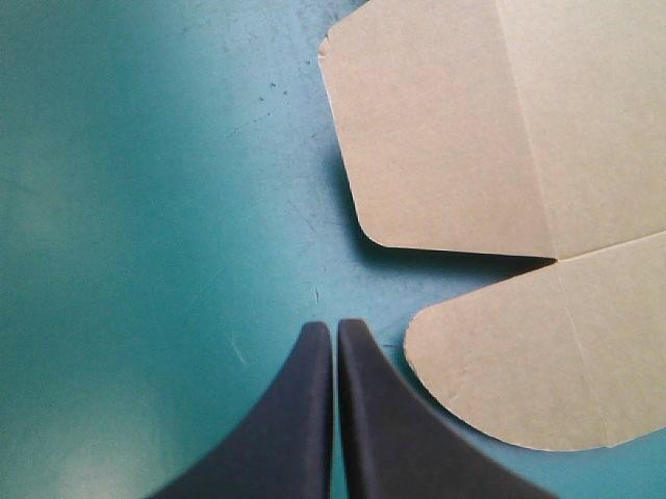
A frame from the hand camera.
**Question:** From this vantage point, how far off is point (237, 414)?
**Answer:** 27.8 centimeters

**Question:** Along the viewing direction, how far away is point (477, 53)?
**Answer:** 25.6 centimeters

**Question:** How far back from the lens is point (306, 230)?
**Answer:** 31.2 centimeters

